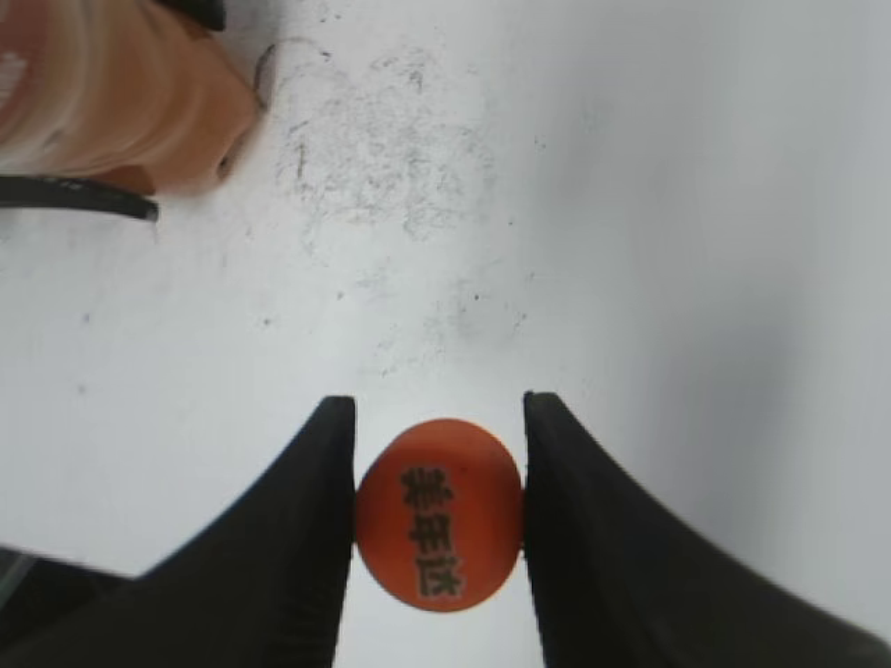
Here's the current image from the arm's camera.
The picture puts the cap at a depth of 0.105 meters.
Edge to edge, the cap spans 0.027 meters.
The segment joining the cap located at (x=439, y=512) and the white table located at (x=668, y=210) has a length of 0.156 meters.
